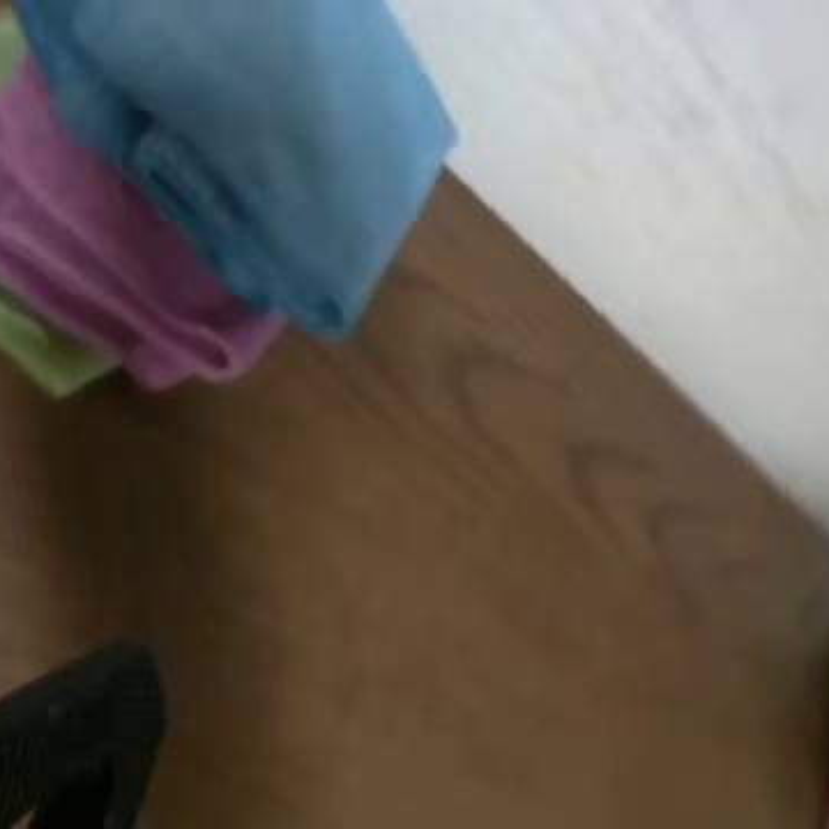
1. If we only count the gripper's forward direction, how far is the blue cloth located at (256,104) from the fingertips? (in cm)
Approx. 19.3 cm.
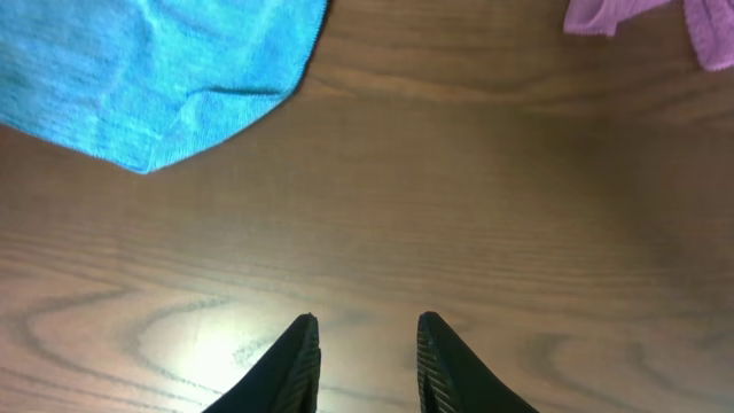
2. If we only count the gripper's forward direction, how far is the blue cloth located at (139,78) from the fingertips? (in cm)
Approx. 26.2 cm.
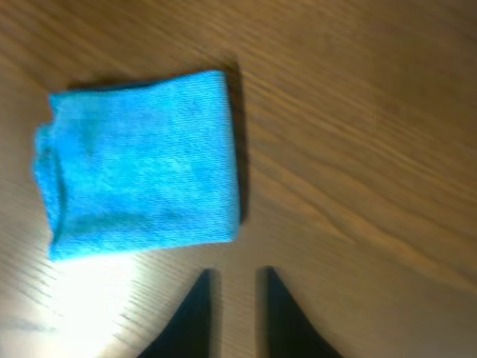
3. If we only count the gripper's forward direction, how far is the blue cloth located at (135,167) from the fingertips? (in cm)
Approx. 16.2 cm.
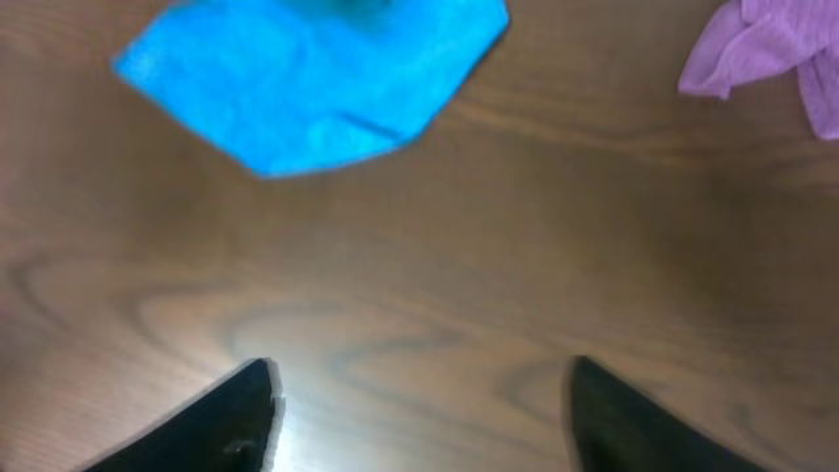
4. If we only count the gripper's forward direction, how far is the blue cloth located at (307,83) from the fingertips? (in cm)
Approx. 35.1 cm.
